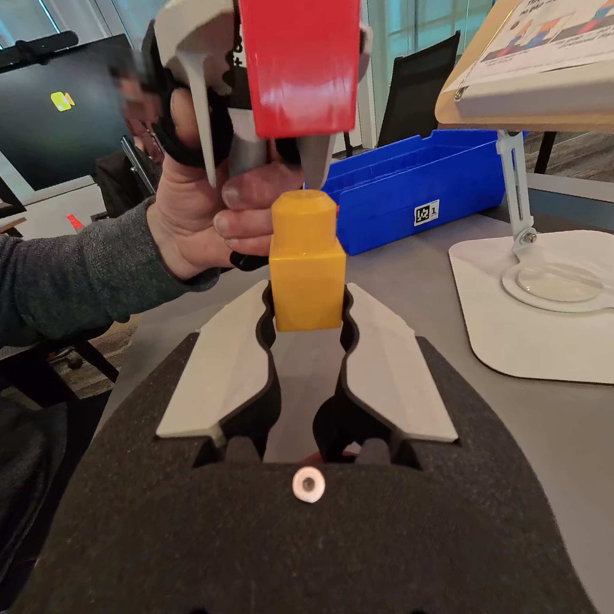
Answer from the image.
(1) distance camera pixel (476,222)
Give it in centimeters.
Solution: It's about 40.1 centimeters away.
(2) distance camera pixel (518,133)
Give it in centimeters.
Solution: It's about 22.6 centimeters away.
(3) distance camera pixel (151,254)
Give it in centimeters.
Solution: It's about 23.2 centimeters away.
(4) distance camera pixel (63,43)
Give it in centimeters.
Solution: It's about 240.7 centimeters away.
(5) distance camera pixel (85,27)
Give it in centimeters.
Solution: It's about 315.1 centimeters away.
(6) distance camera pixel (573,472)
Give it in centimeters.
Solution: It's about 15.1 centimeters away.
